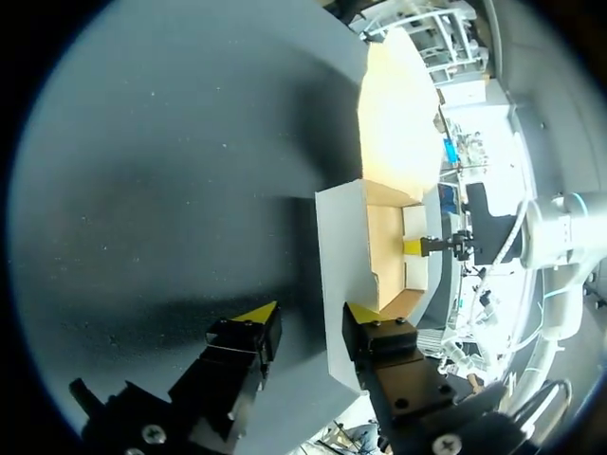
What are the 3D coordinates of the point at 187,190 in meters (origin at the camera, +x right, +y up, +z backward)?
(-0.068, 0.024, -0.091)

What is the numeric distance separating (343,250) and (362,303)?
0.118 feet

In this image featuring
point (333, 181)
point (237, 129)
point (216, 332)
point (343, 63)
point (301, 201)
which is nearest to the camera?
point (216, 332)

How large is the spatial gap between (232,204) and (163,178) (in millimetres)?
45

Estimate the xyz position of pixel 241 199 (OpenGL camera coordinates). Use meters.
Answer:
(-0.043, 0.021, -0.115)

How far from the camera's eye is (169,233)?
0.084 m

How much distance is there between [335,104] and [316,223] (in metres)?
0.140

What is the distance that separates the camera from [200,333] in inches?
3.58

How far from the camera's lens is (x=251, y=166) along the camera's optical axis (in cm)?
12.0

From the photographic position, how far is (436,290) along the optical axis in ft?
3.360

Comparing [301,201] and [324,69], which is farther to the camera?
[324,69]

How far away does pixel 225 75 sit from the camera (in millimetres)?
99

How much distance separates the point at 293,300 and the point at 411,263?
22.8 cm

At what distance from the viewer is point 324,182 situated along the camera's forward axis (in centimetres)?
17.0

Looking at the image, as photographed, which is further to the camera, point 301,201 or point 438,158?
point 438,158

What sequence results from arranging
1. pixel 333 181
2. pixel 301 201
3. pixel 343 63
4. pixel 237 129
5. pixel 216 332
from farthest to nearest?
pixel 343 63 → pixel 333 181 → pixel 301 201 → pixel 237 129 → pixel 216 332

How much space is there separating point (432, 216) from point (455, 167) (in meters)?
3.842

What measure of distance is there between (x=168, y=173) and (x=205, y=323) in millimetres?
85

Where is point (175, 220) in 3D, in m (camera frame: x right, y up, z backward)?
(-0.071, 0.007, -0.087)

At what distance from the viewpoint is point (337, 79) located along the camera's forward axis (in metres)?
0.197

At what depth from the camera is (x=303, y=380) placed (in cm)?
14.4

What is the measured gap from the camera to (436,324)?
39.79 inches

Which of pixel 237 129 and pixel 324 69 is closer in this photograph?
pixel 237 129
